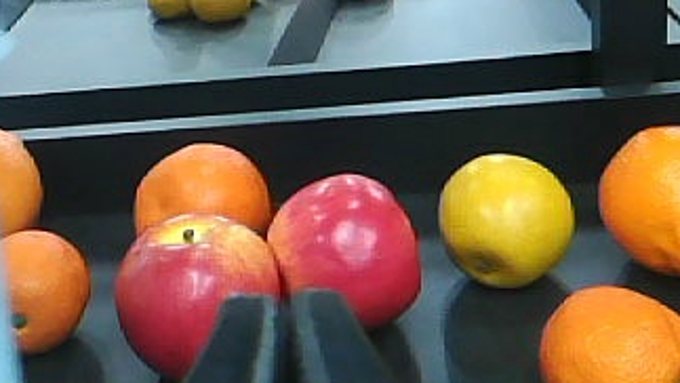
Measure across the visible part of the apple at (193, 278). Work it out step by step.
Physical size ~ 9.5 cm
Endpoints: (125, 336), (252, 229)
Size in pixels = sqrt((252 - 125)**2 + (336 - 229)**2) = 166 px
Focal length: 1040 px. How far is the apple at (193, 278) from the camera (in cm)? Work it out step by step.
Depth = focal length * physical size / size in pixels = 1040 * 9.5 / 166 = 59.5 cm
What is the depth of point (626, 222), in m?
0.65
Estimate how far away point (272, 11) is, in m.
1.34
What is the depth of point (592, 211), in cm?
75.5
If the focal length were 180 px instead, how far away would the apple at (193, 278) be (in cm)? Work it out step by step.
Depth = focal length * physical size / size in pixels = 180 * 9.5 / 166 = 10.3 cm
